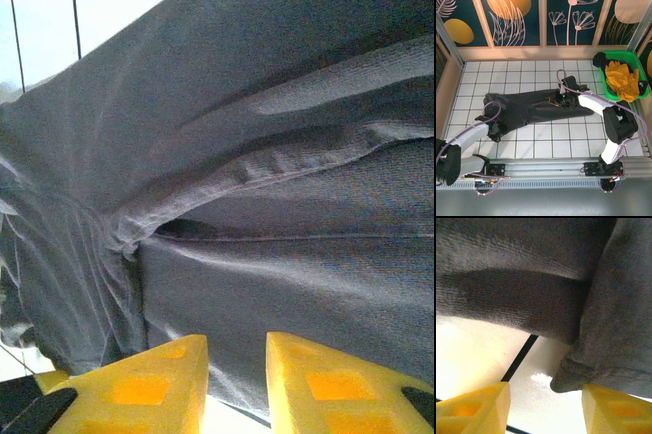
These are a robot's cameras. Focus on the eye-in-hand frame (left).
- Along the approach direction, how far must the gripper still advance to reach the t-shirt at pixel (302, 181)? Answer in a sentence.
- Along the tool axis, the t-shirt at pixel (302, 181) sits beyond the tool tip by 7.6 centimetres.
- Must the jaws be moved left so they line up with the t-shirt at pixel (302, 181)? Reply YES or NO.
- NO
